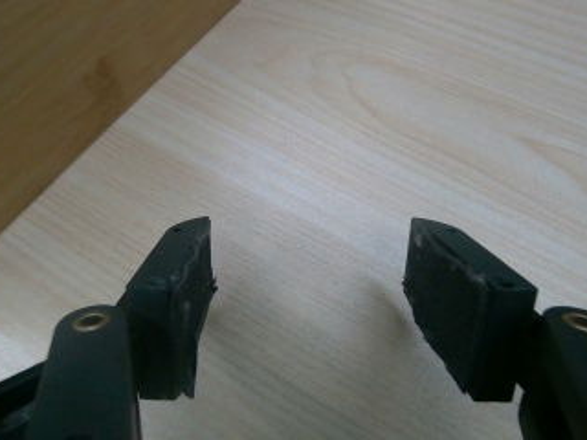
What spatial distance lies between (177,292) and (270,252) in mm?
54

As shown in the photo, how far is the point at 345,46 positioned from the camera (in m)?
0.165

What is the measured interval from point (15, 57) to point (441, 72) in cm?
14.5

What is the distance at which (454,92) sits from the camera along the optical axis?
155 millimetres

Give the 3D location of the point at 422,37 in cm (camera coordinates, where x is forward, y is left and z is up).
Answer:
(16.9, -5.4, 7.7)

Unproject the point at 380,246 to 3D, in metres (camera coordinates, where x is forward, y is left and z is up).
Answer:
(0.123, -0.026, -0.008)

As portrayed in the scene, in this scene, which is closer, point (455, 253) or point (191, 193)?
point (455, 253)

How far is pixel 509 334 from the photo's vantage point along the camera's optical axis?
0.069 m

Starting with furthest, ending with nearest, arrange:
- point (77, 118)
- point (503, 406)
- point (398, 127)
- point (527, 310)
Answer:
point (398, 127), point (77, 118), point (503, 406), point (527, 310)

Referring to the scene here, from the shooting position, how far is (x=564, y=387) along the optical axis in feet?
0.180

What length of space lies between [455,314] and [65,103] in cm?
12.1

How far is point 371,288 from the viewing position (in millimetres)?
116

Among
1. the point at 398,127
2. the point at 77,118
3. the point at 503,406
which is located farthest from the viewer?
the point at 398,127

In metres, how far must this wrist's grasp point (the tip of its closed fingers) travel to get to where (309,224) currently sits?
0.013

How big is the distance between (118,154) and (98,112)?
1.5cm

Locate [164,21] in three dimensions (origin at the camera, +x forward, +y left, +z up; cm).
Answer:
(13.9, 4.6, 7.1)

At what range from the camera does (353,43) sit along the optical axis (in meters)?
0.166

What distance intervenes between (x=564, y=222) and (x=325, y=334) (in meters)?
0.085

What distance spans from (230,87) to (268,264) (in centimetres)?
7.4

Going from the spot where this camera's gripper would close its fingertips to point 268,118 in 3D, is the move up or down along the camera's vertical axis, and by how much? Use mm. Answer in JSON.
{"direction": "up", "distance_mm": 43}

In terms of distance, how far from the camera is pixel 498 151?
142 mm

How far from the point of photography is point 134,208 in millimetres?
125

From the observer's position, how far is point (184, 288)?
71 mm

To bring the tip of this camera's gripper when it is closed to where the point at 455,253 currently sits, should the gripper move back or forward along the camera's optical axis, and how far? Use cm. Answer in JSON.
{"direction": "back", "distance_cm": 3.5}

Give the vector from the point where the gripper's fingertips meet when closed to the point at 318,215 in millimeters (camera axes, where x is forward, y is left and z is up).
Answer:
(14, -4, 8)

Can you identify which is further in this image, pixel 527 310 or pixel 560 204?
pixel 560 204

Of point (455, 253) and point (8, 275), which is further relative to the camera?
point (8, 275)
